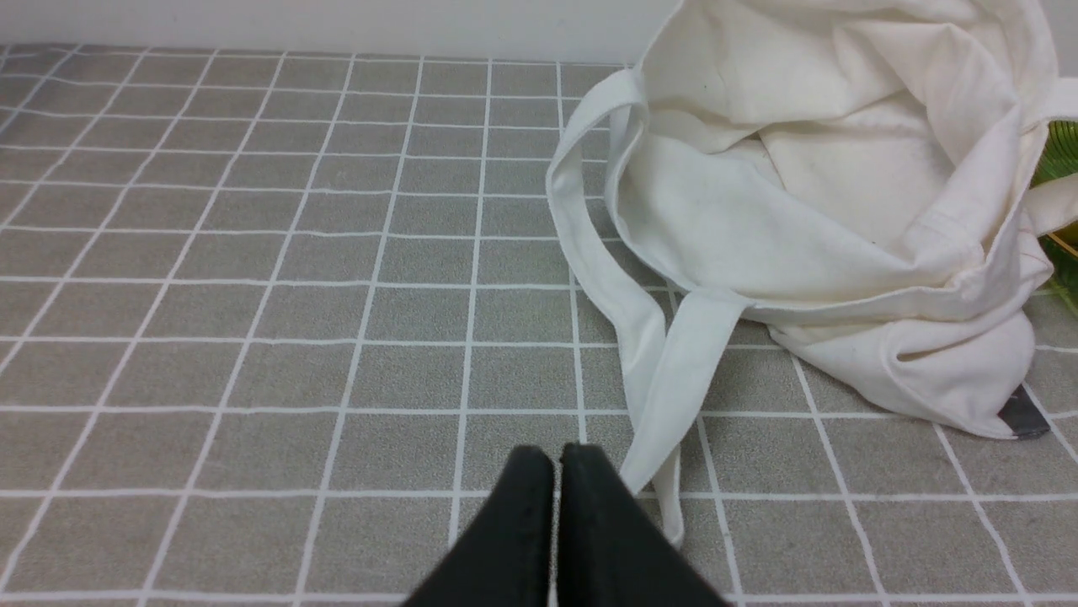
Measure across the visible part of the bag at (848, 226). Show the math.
Actual span ≈ 17.2 cm
Endpoints: (588, 296), (1030, 178)
Apparent span = √((1030 − 588)² + (296 − 178)²) = 457 px
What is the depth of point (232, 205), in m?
0.389
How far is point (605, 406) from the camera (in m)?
0.303
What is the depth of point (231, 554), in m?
0.247
